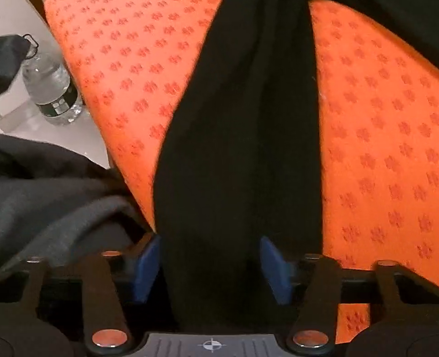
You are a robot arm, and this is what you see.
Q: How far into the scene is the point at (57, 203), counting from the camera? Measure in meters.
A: about 0.197 meters
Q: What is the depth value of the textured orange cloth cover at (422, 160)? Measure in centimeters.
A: about 20.9 centimeters
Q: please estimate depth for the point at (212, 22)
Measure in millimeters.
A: about 285 millimeters
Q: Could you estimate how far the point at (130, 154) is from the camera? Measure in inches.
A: about 9.1 inches
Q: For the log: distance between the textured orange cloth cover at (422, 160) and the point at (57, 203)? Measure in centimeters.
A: about 24.6 centimeters
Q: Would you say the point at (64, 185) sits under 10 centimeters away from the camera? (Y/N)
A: N
